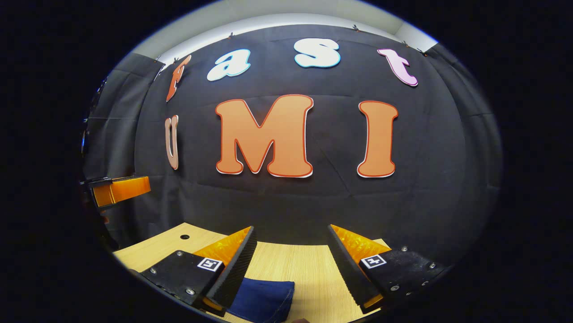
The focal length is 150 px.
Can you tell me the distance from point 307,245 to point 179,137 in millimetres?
762

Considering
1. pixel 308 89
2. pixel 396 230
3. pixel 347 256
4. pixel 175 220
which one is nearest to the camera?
pixel 347 256

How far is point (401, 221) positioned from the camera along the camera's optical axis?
44.5cm

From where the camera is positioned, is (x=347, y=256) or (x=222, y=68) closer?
(x=347, y=256)

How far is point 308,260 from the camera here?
1.411ft

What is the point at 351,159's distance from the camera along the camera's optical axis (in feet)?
1.364

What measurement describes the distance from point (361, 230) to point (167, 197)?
38.81 inches

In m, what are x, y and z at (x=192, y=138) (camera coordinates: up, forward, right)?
(0.121, 0.471, -0.379)

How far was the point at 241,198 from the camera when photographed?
49.7cm

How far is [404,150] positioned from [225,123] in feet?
2.078

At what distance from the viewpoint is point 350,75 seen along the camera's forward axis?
13.99 inches

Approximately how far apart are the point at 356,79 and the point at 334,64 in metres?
0.096

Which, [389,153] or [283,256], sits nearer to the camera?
[389,153]

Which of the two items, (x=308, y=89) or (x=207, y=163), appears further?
(x=207, y=163)

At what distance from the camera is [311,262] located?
1.370 ft

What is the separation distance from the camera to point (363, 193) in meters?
0.434

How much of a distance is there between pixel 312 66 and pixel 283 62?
100 mm

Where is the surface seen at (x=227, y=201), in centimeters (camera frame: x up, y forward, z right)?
(-16.2, 51.1, -23.8)

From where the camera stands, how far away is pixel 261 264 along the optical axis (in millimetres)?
398

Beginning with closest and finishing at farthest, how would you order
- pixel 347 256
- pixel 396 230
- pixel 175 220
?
pixel 347 256
pixel 396 230
pixel 175 220

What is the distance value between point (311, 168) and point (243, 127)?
263 mm

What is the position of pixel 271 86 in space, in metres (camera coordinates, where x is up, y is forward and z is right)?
(0.289, 0.398, -0.053)

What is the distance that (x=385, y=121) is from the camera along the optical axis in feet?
1.222
